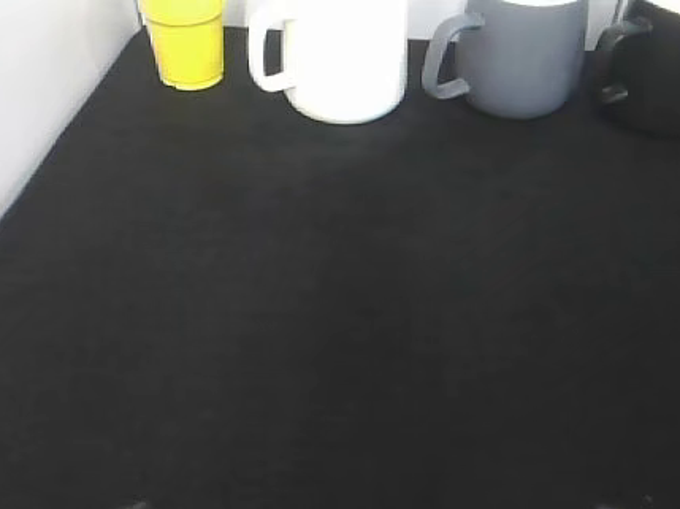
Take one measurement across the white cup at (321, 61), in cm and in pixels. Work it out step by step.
True size ≈ 10.8 cm
Endpoints: (249, 61), (406, 61)
Size in pixels = 406 - 249 = 157 px
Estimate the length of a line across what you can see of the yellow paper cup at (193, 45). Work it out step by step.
True size ≈ 4.9 cm
Endpoints: (152, 45), (222, 45)
Size in pixels = 222 - 152 = 70 px
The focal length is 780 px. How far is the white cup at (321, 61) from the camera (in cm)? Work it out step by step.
Depth = focal length * true size / size in pixels = 780 * 10.8 / 157 = 53.7 cm
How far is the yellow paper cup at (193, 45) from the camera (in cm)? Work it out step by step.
Depth = focal length * true size / size in pixels = 780 * 4.9 / 70 = 54.6 cm
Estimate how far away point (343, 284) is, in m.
0.424
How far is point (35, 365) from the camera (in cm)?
38.3
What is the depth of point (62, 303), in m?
0.414
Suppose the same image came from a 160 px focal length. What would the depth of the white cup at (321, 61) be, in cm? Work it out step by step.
Depth = focal length * true size / size in pixels = 160 * 10.8 / 157 = 11.0 cm
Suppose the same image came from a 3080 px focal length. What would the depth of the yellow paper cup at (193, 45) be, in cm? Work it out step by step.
Depth = focal length * true size / size in pixels = 3080 * 4.9 / 70 = 215.6 cm
